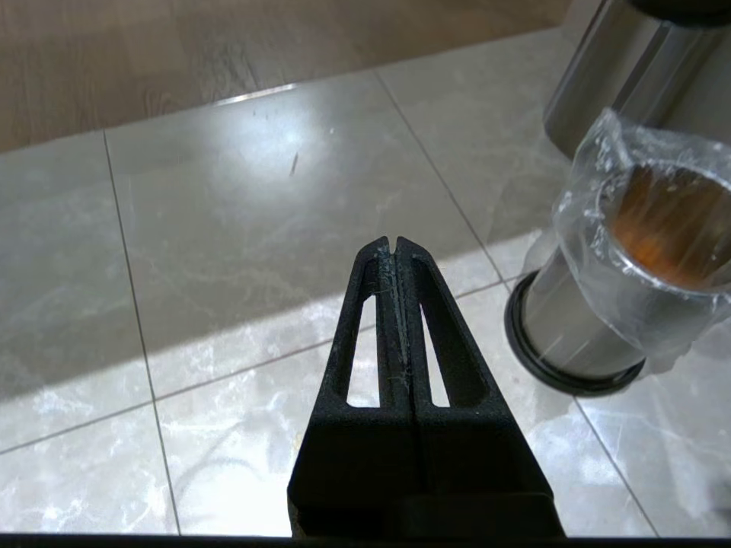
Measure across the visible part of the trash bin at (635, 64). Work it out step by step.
Physical size: about 20.1 cm
Opposite edges: (587, 29), (679, 95)
Size in the image = sqrt((679 - 587)^2 + (95 - 29)^2) = 113 px
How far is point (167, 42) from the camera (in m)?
1.22
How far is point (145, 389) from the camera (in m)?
0.76
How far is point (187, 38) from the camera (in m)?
1.23
